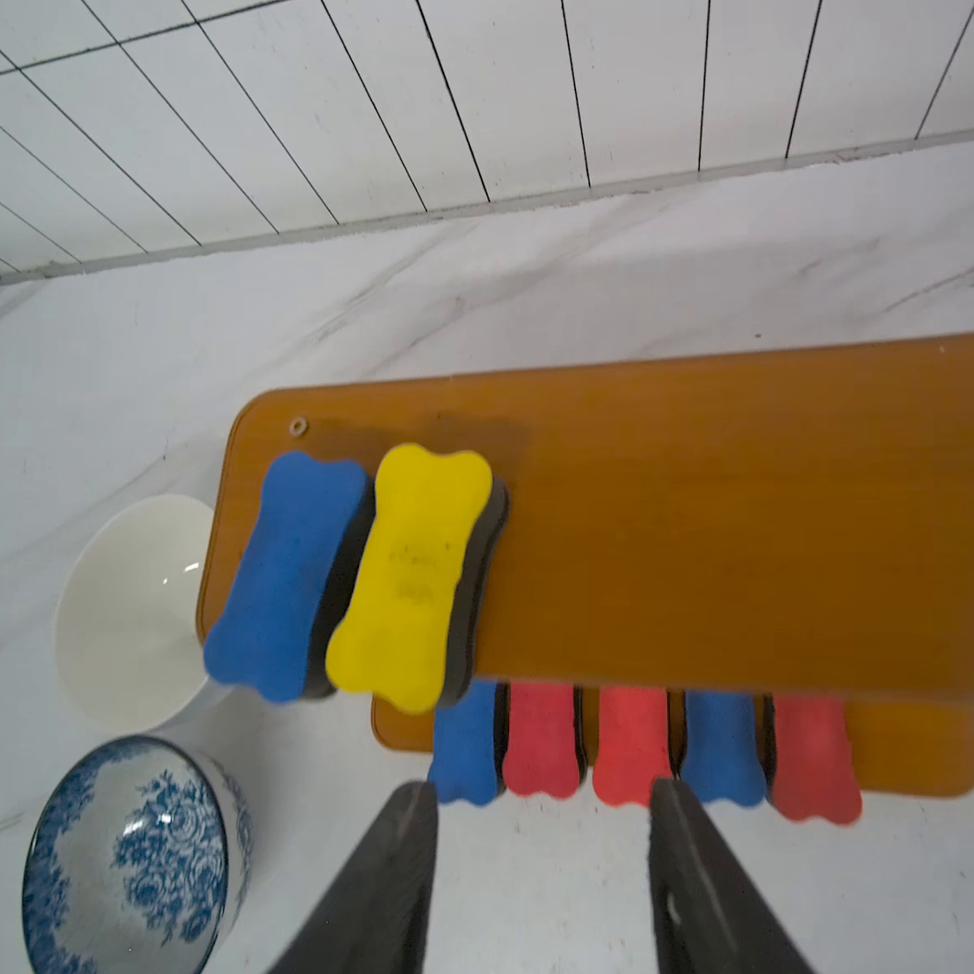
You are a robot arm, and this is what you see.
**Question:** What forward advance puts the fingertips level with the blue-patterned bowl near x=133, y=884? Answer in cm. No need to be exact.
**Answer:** 12

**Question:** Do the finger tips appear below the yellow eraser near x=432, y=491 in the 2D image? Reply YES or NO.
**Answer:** YES

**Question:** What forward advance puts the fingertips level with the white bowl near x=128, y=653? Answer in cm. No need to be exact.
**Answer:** 19

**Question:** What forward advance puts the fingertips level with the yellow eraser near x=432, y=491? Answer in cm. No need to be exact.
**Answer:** 9

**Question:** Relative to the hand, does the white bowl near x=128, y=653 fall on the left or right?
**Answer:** left

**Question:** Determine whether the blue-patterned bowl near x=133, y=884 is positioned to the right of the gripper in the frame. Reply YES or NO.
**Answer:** NO

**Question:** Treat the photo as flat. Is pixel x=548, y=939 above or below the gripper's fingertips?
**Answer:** below

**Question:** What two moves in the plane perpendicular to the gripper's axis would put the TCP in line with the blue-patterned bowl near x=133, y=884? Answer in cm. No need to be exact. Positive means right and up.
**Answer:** [-23, -23]

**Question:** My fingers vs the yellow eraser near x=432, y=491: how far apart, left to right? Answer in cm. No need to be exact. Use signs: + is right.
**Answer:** -3

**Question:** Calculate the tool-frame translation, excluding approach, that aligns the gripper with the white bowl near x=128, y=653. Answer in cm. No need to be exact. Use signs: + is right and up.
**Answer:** [-25, -14]

